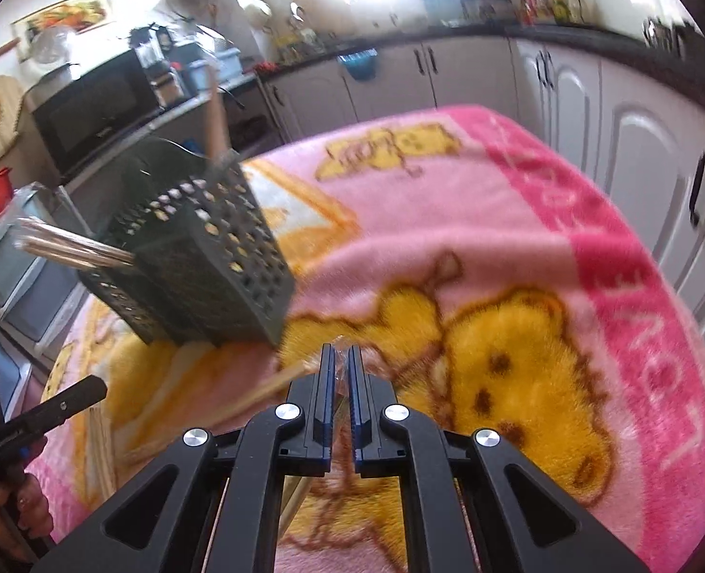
Estimate, in the real 3D scene, the distance from pixel 221,399 to pixel 465,316.
Answer: The straight-line distance between pixel 221,399 and pixel 465,316 is 7 inches.
Estimate, in the real 3D scene, the distance from pixel 202,146 to pixel 556,224.
Answer: The straight-line distance between pixel 202,146 and pixel 556,224 is 67 inches.
Estimate, in the real 3D scene, the distance from pixel 423,65 to pixel 368,31.
Answer: The straight-line distance between pixel 423,65 and pixel 368,31 is 28 inches.
Compare pixel 423,65 with pixel 221,399: which one is closer to the camera?
Answer: In the comparison between pixel 423,65 and pixel 221,399, the closer to the camera is pixel 221,399.
Out of pixel 556,161 and pixel 368,31, which is closer in?
Answer: Looking at pixel 556,161 and pixel 368,31, what sits nearer the lens is pixel 556,161.
